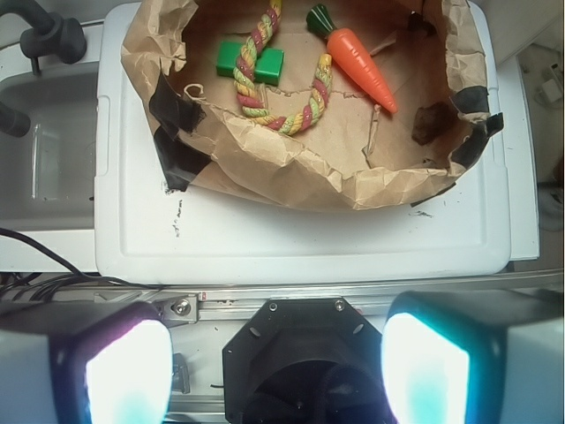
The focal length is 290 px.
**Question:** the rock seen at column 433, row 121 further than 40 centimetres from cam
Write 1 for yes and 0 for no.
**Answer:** 0

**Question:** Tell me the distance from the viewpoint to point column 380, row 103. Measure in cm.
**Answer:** The camera is 27.6 centimetres from point column 380, row 103.

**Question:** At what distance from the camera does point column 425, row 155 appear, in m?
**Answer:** Roughly 0.280 metres.

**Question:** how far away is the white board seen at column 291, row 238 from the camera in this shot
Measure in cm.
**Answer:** It's about 27.9 centimetres away.

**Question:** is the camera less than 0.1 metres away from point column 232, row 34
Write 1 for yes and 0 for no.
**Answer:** 0

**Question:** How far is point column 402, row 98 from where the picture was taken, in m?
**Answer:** Around 0.284 metres.

